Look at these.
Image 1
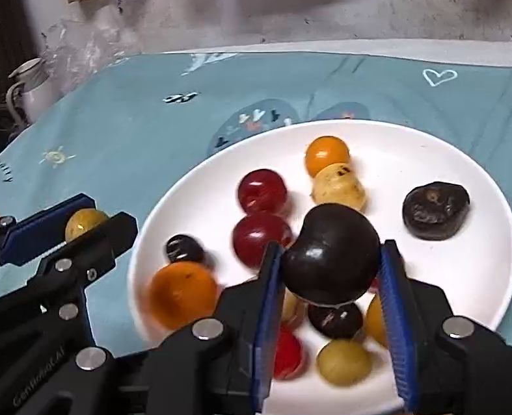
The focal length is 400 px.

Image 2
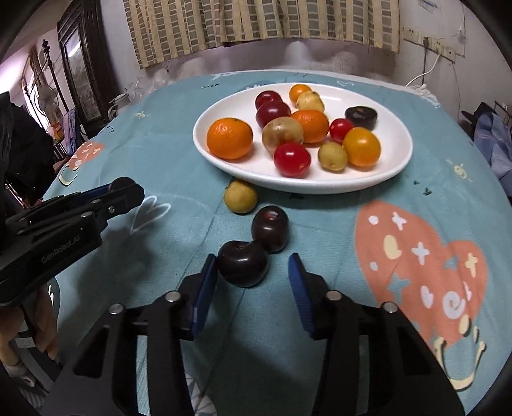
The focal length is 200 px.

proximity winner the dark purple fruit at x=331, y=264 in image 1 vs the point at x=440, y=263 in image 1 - The dark purple fruit at x=331, y=264 in image 1.
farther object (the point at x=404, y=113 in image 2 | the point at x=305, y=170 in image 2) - The point at x=404, y=113 in image 2.
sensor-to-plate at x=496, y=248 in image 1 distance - 8.4in.
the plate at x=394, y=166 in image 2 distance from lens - 5.1in.
